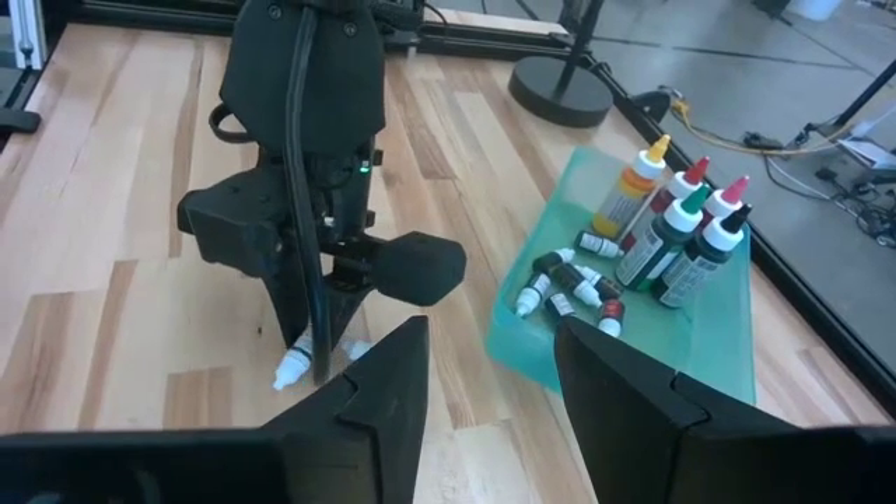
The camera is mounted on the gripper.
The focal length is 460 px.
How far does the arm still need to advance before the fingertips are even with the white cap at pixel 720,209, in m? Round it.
0.30
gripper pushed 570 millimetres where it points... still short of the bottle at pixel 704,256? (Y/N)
N.
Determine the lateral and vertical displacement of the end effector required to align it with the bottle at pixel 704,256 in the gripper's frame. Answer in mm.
208 right, 81 down
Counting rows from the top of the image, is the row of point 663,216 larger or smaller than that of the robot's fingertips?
Smaller.
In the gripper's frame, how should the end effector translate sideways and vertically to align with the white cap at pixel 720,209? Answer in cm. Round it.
23 right, 5 down
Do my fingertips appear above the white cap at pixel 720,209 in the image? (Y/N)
N.
